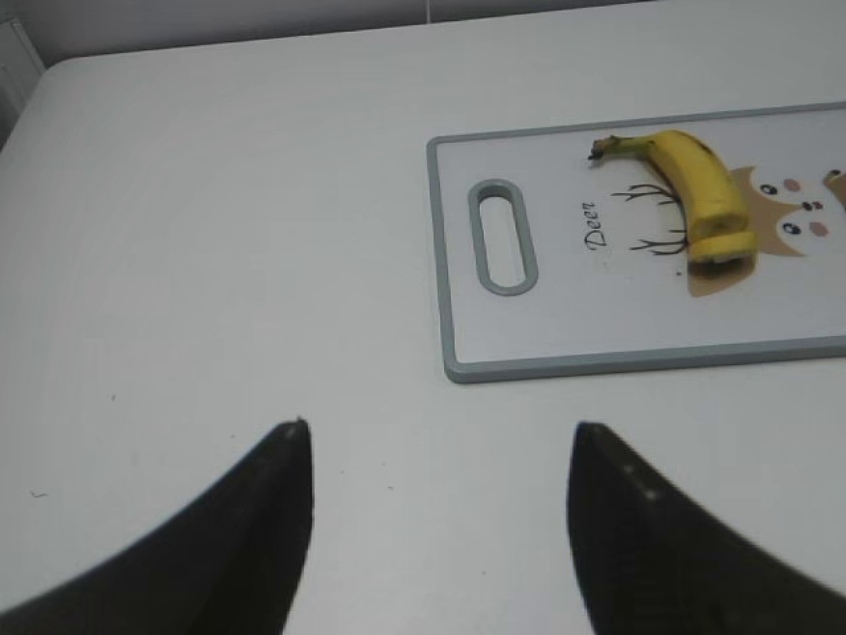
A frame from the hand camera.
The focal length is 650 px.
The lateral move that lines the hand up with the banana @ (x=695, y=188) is 176 mm to the right.
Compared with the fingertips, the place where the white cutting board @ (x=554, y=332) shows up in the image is higher.
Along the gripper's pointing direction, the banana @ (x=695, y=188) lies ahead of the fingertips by 336 mm.
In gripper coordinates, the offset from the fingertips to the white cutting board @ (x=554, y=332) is 76 mm to the right, 90 mm down and 272 mm forward.
